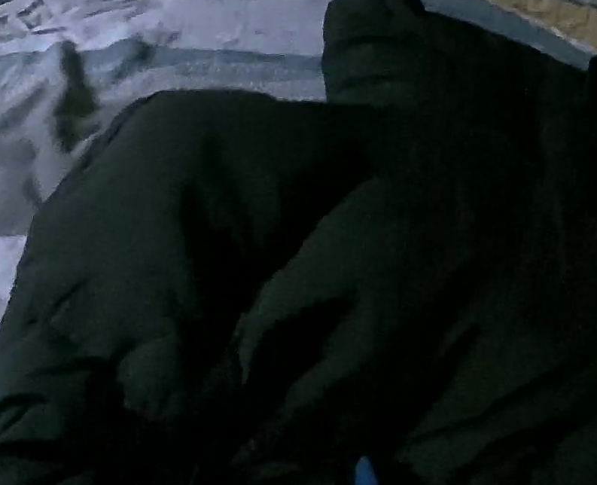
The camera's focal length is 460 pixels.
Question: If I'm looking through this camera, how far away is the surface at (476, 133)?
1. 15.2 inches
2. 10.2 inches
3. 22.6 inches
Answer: 2.

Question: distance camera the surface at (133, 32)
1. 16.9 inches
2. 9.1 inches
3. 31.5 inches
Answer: 1.

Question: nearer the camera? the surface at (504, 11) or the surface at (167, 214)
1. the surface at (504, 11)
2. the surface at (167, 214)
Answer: 2.

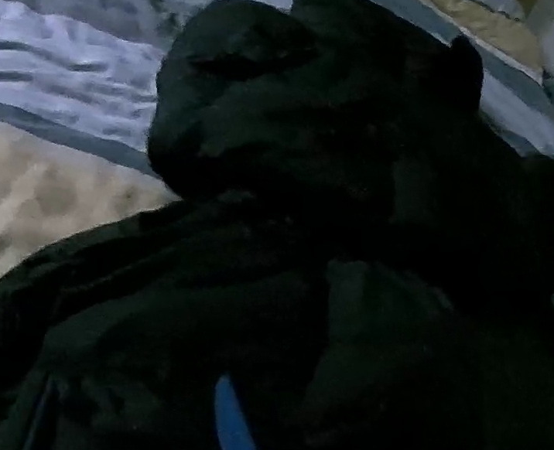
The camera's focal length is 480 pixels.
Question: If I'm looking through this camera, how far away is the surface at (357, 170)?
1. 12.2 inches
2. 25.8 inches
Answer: 1.

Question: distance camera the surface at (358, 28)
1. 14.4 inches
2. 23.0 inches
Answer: 2.

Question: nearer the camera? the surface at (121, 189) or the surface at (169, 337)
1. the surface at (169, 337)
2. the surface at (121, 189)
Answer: 1.

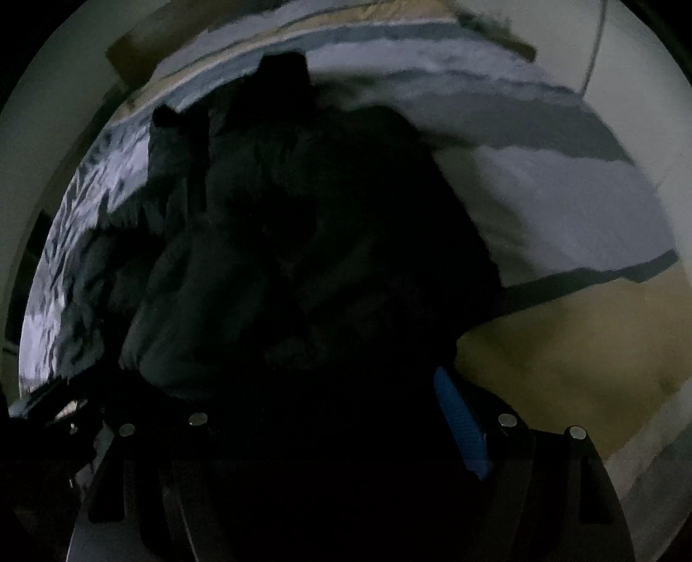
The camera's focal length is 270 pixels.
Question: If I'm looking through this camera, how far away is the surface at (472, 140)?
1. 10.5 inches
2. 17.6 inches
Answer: 1.

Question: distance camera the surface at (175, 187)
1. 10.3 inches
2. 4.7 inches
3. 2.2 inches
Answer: 1.

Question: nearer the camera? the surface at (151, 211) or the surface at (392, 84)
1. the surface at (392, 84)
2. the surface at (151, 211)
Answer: 2.

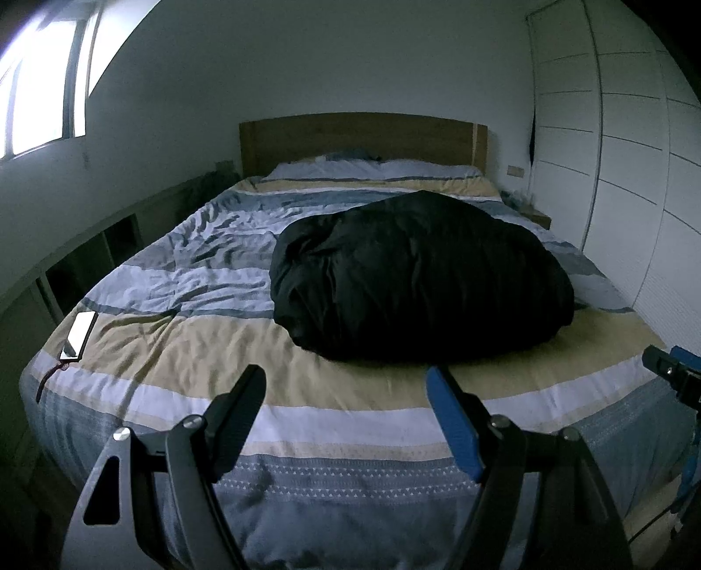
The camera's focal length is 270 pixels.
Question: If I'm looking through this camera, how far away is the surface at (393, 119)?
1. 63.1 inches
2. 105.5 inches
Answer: 1.

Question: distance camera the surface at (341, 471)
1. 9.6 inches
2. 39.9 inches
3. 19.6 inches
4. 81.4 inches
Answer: 1.

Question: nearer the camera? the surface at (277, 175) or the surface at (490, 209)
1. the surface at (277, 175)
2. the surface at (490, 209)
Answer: 2.

